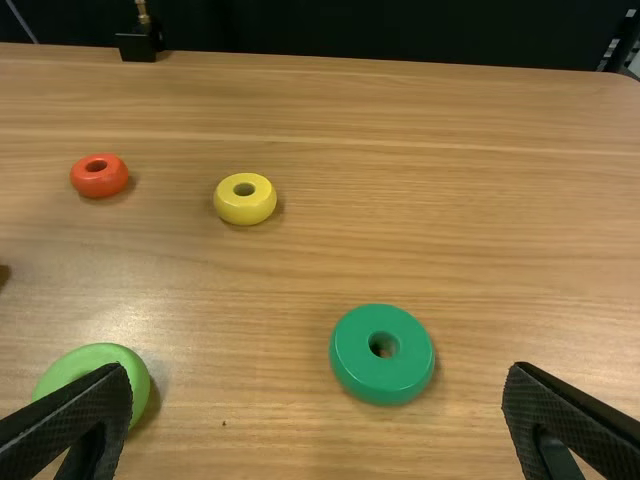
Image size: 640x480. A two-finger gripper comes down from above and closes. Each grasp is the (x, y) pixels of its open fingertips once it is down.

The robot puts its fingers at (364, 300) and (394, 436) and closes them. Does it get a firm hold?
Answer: Yes

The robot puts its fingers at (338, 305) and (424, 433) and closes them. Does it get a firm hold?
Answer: Yes

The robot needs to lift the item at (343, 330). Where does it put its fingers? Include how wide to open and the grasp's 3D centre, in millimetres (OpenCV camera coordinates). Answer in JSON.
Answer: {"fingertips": [[314, 336], [448, 386]], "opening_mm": 79, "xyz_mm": [37, 67, 220]}

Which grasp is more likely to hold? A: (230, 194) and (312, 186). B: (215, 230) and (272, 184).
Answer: B

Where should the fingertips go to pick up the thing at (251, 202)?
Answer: [[202, 209], [289, 201]]

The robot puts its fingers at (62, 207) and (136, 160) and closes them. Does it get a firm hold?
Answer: Yes

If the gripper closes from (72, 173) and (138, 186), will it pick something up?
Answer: Yes

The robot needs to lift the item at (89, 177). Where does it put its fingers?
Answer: [[60, 194], [141, 170]]

